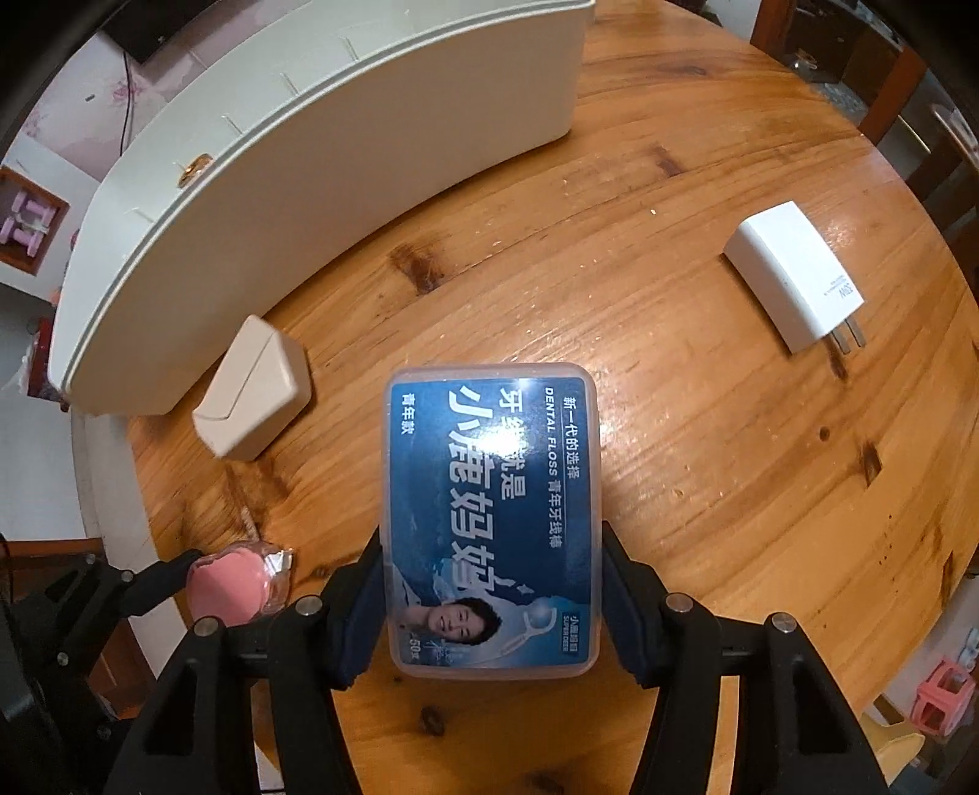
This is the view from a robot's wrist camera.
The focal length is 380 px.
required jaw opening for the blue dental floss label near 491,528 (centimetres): 5
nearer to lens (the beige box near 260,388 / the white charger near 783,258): white charger
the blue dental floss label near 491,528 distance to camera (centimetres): 8
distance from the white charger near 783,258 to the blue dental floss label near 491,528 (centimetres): 12
